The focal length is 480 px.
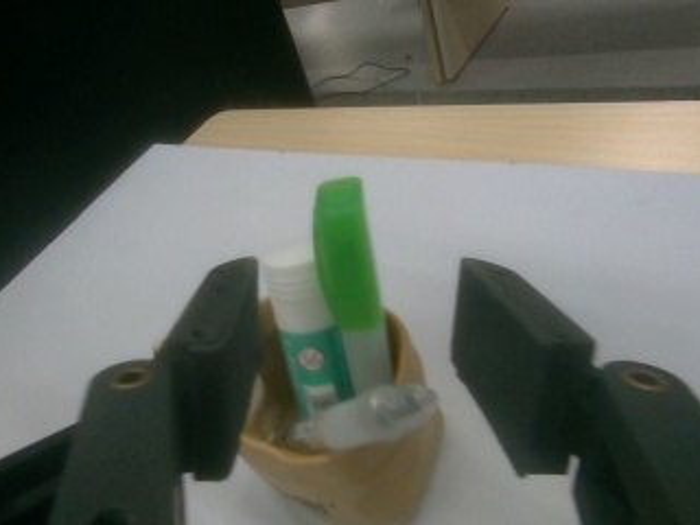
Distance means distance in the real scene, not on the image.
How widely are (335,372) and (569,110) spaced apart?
0.30 metres

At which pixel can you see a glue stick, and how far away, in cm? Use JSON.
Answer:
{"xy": [302, 318], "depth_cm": 16.0}

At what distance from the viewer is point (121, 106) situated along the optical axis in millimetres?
971

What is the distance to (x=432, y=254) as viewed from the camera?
28.4 centimetres

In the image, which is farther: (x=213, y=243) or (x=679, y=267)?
(x=213, y=243)

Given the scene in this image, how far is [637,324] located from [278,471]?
16.9cm

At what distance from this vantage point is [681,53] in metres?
1.43

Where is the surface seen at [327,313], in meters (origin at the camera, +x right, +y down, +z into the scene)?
(-0.008, 0.017, 0.161)

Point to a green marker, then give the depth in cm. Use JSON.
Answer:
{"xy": [346, 263], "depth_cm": 13.1}

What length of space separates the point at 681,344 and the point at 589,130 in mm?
189

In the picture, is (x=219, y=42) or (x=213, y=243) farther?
(x=219, y=42)

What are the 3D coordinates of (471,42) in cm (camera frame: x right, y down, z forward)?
(44.1, -80.6, 177.4)

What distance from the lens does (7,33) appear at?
2.584 feet

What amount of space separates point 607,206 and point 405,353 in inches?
7.00

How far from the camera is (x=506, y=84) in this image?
1.61m

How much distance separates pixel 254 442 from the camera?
14.8cm

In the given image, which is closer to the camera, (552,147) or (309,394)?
(309,394)

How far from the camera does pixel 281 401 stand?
0.21 m

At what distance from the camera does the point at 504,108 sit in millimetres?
395
